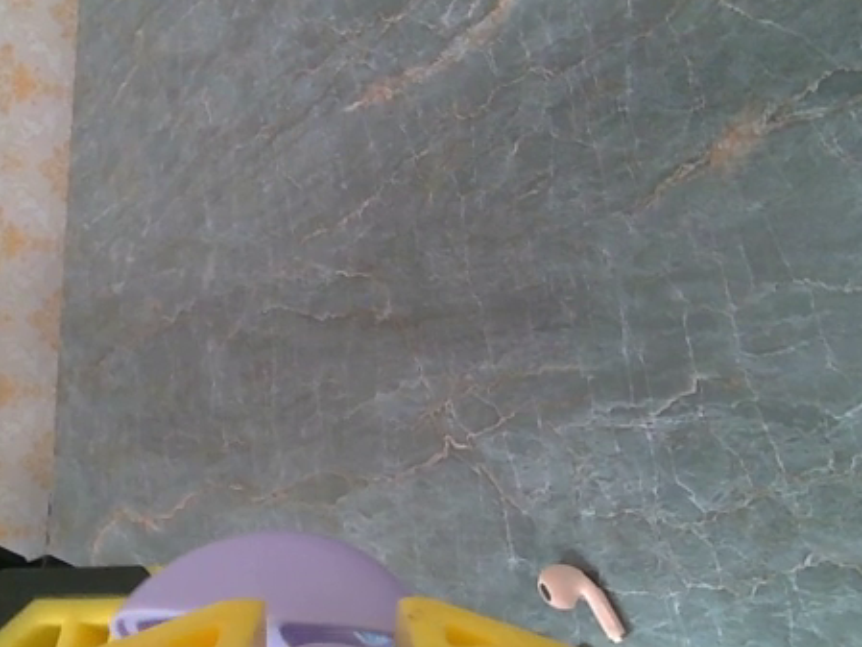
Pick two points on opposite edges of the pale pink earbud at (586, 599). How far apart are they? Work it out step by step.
Actual span ~ 2.9 cm
Opposite edges: (540, 573), (618, 617)
Span in pixels = sqrt((618 - 540)**2 + (617 - 573)**2) = 90 px
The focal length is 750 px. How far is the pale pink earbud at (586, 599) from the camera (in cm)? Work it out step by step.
Depth = focal length * actual span / span in pixels = 750 * 2.9 / 90 = 24.2 cm
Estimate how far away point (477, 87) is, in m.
0.302
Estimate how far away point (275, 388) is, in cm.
40.7
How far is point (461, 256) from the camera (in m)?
0.308
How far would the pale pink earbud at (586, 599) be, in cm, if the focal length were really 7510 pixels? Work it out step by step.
Depth = focal length * actual span / span in pixels = 7510 * 2.9 / 90 = 242.0 cm
